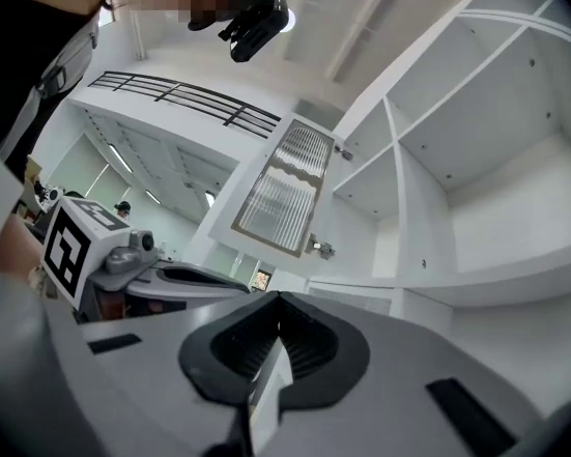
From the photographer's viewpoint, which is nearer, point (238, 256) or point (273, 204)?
point (273, 204)

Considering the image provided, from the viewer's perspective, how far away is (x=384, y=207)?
50.7cm

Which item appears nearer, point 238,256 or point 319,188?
point 319,188

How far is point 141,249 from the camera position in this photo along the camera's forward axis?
12.7cm

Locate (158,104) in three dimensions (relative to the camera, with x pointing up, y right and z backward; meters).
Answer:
(1.853, -1.930, -1.533)

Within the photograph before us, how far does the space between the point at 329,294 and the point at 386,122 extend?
2.179 ft

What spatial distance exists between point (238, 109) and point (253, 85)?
3.473 feet

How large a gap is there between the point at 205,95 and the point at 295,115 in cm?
266.5

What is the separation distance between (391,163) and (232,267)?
6.256 meters

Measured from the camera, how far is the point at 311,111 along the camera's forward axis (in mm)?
2858

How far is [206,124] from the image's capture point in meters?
1.678

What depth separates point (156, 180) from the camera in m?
3.572

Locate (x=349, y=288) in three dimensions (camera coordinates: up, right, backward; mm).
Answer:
(-115, 122, -278)

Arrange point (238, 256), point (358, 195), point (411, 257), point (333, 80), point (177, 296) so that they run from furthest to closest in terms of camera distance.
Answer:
point (238, 256) → point (333, 80) → point (358, 195) → point (411, 257) → point (177, 296)

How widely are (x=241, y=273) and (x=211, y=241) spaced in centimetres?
509.7

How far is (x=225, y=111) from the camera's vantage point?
1978mm

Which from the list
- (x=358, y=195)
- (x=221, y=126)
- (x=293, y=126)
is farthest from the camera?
(x=221, y=126)

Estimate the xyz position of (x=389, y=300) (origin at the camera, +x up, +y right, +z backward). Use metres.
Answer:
(-0.105, 0.150, -0.194)

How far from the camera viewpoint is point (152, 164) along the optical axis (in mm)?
2796

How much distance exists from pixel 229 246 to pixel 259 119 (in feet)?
8.209

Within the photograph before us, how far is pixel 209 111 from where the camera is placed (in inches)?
76.98

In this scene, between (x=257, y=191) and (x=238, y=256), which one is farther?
(x=238, y=256)

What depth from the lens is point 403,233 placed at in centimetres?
20.2
